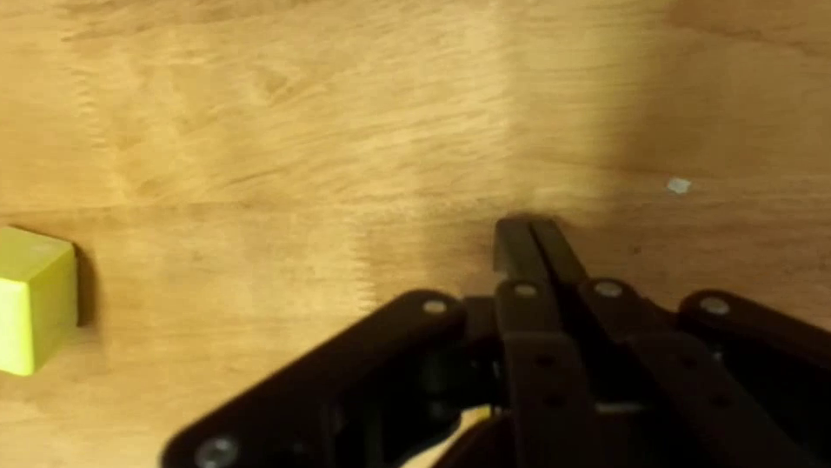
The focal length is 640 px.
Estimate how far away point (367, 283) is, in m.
0.190
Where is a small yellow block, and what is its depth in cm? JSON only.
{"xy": [11, 276], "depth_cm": 18.8}
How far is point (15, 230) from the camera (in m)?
0.213
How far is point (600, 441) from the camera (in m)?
0.078
